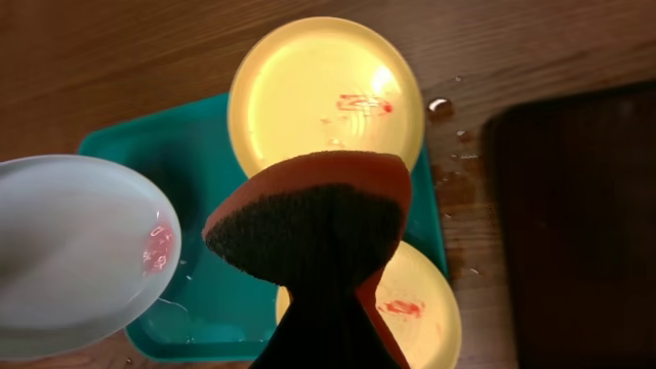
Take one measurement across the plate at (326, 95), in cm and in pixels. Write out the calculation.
Real size ≈ 17.7 cm
Edges: (229, 99), (418, 91)
Apparent size = sqrt((418 - 229)^2 + (99 - 91)^2) = 189 px
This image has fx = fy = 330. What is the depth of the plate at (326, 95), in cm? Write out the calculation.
Distance from the camera = focal length * real size / apparent size = 330 * 17.7 / 189 = 30.9 cm
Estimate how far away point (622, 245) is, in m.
0.29
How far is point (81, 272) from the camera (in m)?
0.31
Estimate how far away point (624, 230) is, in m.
0.29
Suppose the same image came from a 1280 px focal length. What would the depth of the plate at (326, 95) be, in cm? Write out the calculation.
Distance from the camera = focal length * real size / apparent size = 1280 * 17.7 / 189 = 119.9 cm
